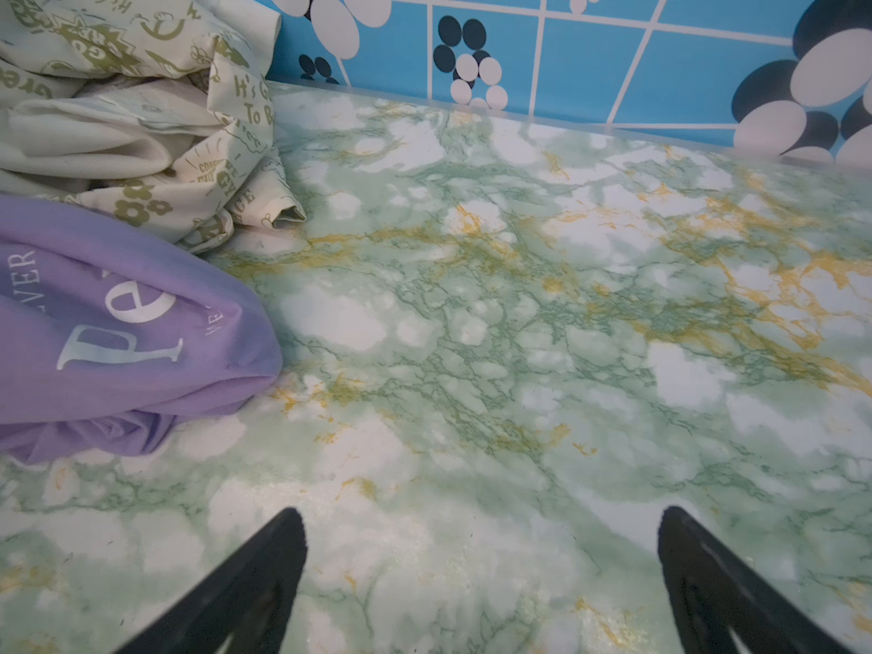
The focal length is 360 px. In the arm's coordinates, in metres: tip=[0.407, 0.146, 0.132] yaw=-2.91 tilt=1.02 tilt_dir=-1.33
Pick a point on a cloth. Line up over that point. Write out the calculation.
Cloth: pixel (92, 337)
Spot straight below the gripper: (478, 543)
Error right in the image ≈ -0.213 m
Error up in the image ≈ 0.092 m
Image right, in the arm's axes = (cos(yaw), sin(yaw)) = (cos(-2.91), sin(-2.91)) = (-0.973, -0.230)
Image up, in the arm's axes = (-sin(yaw), cos(yaw)) = (0.230, -0.973)
Move = error right * image right + error up * image up = -0.213 * (-0.973, -0.230) + 0.092 * (0.230, -0.973) = (0.228, -0.041) m
New position = tip + move = (0.407, 0.146) + (0.228, -0.041) = (0.635, 0.105) m
Length of the move = sqrt(0.228^2 + (-0.041)^2) = 0.232 m
Lined up before the move (within 0.02 m)? 0.232 >= 0.02, so no
